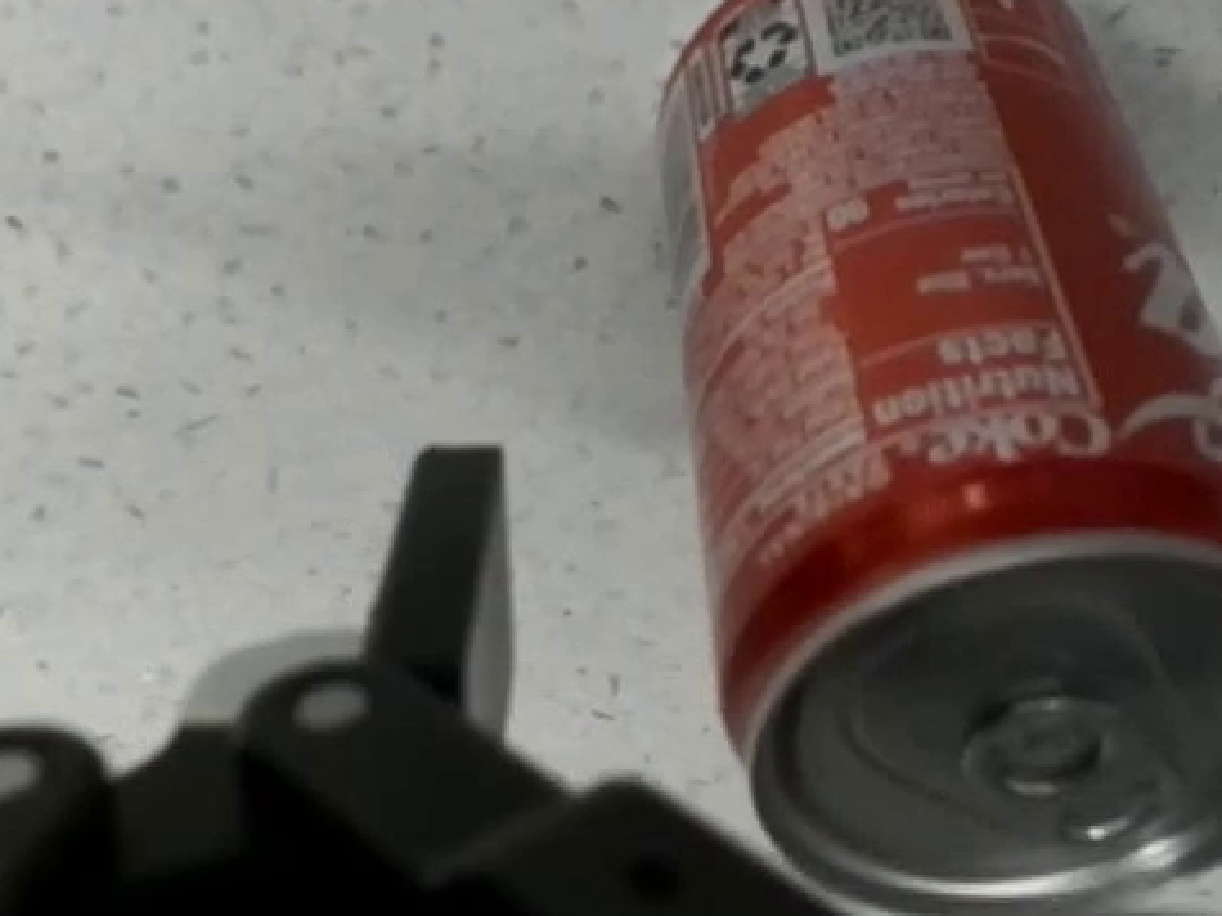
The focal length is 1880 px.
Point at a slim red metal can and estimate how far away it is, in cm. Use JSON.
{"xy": [973, 340], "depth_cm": 16.9}
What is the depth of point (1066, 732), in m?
0.168
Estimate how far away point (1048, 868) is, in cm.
18.1
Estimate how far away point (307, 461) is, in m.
0.281
